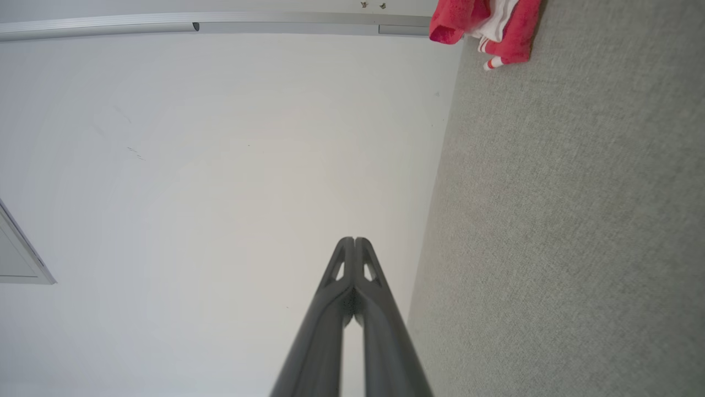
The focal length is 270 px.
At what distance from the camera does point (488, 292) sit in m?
0.23

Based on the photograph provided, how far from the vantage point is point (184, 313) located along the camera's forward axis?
2.239 ft

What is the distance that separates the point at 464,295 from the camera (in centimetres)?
27.5

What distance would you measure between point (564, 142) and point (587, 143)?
0.01m

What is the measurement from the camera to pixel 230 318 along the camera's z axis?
2.318 ft

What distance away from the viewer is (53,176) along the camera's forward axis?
510 millimetres

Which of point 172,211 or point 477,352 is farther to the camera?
point 172,211

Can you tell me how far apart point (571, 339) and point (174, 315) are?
0.82m

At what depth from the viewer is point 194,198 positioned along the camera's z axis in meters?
0.56

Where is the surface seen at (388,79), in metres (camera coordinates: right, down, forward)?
(0.070, -0.229, 0.514)

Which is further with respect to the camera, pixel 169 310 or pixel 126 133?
pixel 169 310

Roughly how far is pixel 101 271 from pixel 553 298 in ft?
2.77

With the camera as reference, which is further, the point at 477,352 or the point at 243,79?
the point at 243,79

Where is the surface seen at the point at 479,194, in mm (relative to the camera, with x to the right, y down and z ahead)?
(118, -5, 251)

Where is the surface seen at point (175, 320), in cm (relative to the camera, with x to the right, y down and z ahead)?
(-45.5, 31.3, 69.2)

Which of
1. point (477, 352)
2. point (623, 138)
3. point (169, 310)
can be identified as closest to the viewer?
point (623, 138)

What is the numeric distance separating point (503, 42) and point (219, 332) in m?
0.85

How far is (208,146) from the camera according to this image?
52.5cm

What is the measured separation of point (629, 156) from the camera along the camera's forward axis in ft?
0.39

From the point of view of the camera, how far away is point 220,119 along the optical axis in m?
0.51

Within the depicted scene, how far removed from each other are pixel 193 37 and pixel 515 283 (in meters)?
0.57

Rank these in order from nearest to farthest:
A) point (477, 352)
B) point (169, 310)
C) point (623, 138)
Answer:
point (623, 138) < point (477, 352) < point (169, 310)

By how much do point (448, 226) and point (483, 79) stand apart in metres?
0.16
